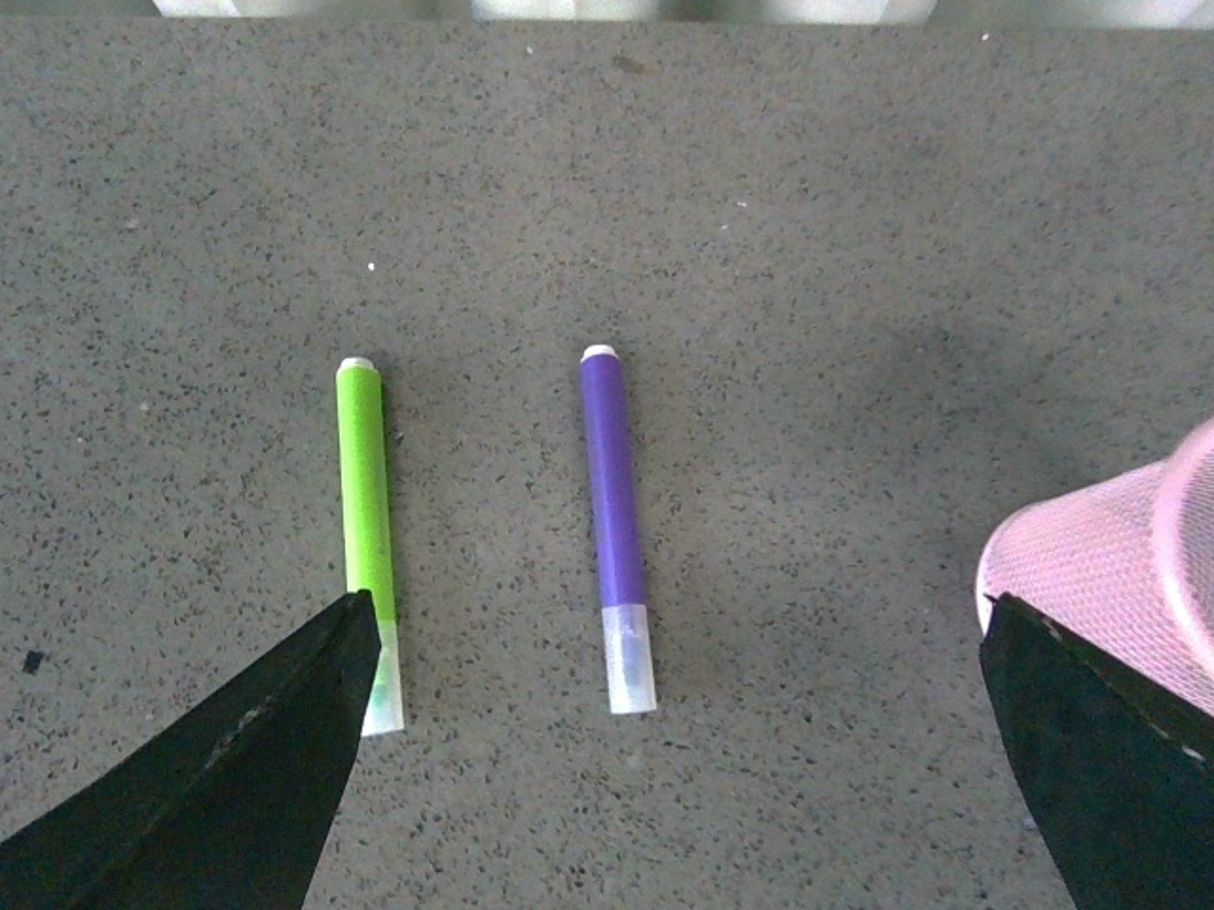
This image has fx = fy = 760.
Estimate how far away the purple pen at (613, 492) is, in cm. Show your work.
Physical size ~ 13.2 cm
Edges: (600, 345), (633, 711)
Apparent size = sqrt((633 - 600)**2 + (711 - 345)**2) = 367 px
Distance from the camera = focal length * physical size / apparent size = 760 * 13.2 / 367 = 27.3 cm
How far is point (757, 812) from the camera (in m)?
0.25
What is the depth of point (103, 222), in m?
0.31
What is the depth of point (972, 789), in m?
0.25
